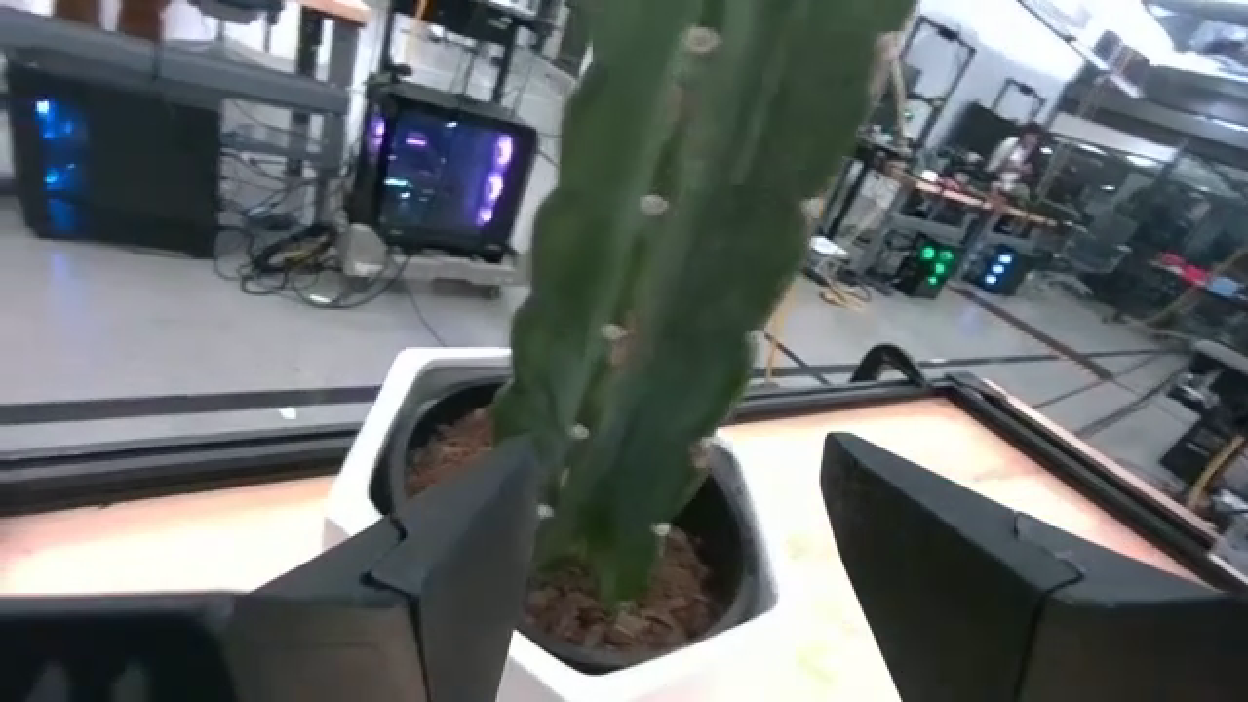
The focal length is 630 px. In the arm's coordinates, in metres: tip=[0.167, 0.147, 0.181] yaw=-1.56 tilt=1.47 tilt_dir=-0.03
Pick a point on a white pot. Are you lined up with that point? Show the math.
White pot: pixel (726, 654)
Spot straight below the gripper: (577, 685)
Offset right in the picture ≈ 0.037 m
Offset up in the picture ≈ 0.017 m
Picture right, in the arm's axes = (cos(yaw), sin(yaw)) = (cos(-1.56), sin(-1.56)) = (0.011, -1.000)
Picture up, in the arm's axes = (-sin(yaw), cos(yaw)) = (1.000, 0.011)
Move = offset right × picture right + offset up × picture up = 0.037 × (0.011, -1.000) + 0.017 × (1.000, 0.011) = (0.017, -0.037) m
New position = tip + move = (0.167, 0.147) + (0.017, -0.037) = (0.184, 0.110) m
Length of the move = √(0.017² + (-0.037)²) = 0.041 m
Lined up (within 0.02 m)? 0.041 ≥ 0.02, so no
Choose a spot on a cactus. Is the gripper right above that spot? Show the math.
Cactus: pixel (716, 110)
Spot straight below the gripper: (577, 685)
Offset right in the picture ≈ -0.014 m (measured parallel to the ground, though from here the point appears right of the landing spot)
Offset up in the picture ≈ 0.033 m
Picture right, in the arm's axes = (cos(yaw), sin(yaw)) = (cos(-1.56), sin(-1.56)) = (0.011, -1.000)
Picture up, in the arm's axes = (-sin(yaw), cos(yaw)) = (1.000, 0.011)
Move = offset right × picture right + offset up × picture up = -0.014 × (0.011, -1.000) + 0.033 × (1.000, 0.011) = (0.033, 0.014) m
New position = tip + move = (0.167, 0.147) + (0.033, 0.014) = (0.200, 0.161) m
Length of the move = √(0.033² + 0.014²) = 0.036 m
Lined up (within 0.02 m)? 0.036 ≥ 0.02, so no
